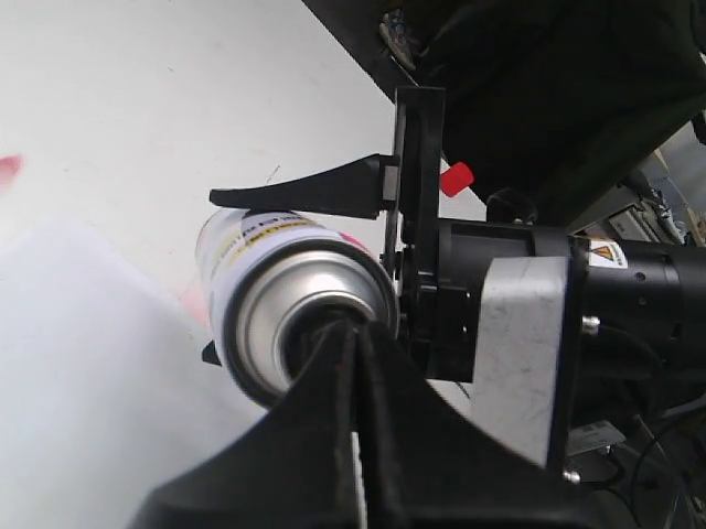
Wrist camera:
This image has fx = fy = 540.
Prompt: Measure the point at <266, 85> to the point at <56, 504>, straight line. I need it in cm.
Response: I get 39.0 cm.

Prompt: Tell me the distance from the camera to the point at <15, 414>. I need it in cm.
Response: I'd estimate 25.2 cm.

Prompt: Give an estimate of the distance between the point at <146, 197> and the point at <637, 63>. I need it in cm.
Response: Roughly 152.9 cm.

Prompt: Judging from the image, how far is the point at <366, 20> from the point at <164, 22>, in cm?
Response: Approximately 265.9 cm.

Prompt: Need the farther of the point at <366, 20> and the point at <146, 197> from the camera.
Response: Looks like the point at <366, 20>.

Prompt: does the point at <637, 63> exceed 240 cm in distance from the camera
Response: No.

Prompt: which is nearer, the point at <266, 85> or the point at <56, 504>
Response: The point at <56, 504> sits closer.

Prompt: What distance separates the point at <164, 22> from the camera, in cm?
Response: I'd say 45.9 cm.

